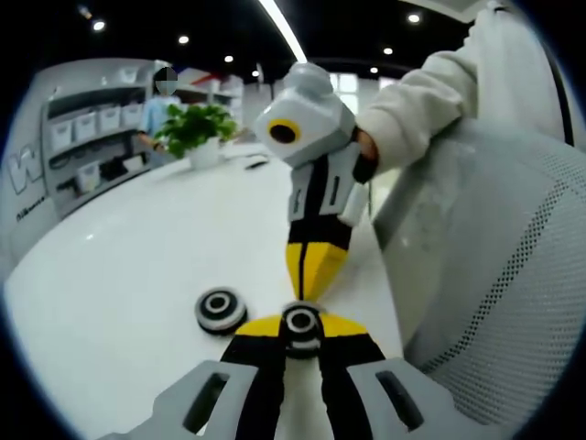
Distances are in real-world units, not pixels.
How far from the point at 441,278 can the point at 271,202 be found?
0.300 meters

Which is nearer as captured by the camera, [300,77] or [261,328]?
[261,328]

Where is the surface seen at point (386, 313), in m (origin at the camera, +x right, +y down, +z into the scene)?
(0.075, 0.074, 0.140)

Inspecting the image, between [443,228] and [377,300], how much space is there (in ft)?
0.375

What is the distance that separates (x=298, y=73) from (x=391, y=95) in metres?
0.161

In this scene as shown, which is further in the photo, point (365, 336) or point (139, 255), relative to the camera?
point (139, 255)

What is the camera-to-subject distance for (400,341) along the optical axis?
0.374 ft

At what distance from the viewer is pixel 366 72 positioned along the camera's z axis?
3.630 meters

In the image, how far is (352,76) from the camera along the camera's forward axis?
376.5 centimetres

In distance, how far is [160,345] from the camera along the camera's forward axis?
4.15 inches

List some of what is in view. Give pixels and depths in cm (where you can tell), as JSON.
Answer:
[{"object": "wheel", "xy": [303, 321], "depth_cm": 11.5}, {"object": "mesh chair", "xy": [495, 274]}]

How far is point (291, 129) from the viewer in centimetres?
14.2

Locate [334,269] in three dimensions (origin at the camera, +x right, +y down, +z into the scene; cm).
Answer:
(2.8, 3.3, 14.1)

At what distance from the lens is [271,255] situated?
217 mm

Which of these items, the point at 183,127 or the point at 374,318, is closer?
the point at 374,318

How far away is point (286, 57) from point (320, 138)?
502.3 centimetres

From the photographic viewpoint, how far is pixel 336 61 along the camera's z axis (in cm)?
329.3

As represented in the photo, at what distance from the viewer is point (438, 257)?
173mm
